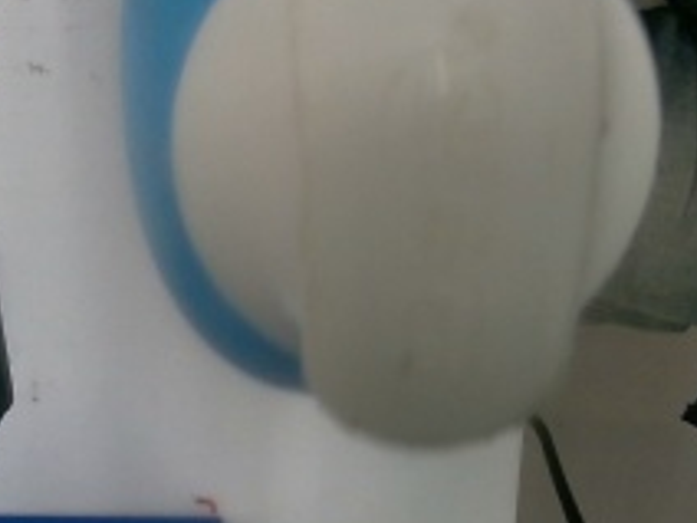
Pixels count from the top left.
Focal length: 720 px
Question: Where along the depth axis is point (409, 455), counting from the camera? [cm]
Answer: 33.2 centimeters

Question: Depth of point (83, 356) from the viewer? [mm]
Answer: 306 millimeters

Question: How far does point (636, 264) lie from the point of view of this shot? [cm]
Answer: 42.7 centimeters

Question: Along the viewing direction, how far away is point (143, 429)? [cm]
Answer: 31.9 centimeters

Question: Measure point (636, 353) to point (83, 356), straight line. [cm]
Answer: 93.7 centimeters

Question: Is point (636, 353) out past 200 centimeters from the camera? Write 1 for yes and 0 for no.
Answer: 0

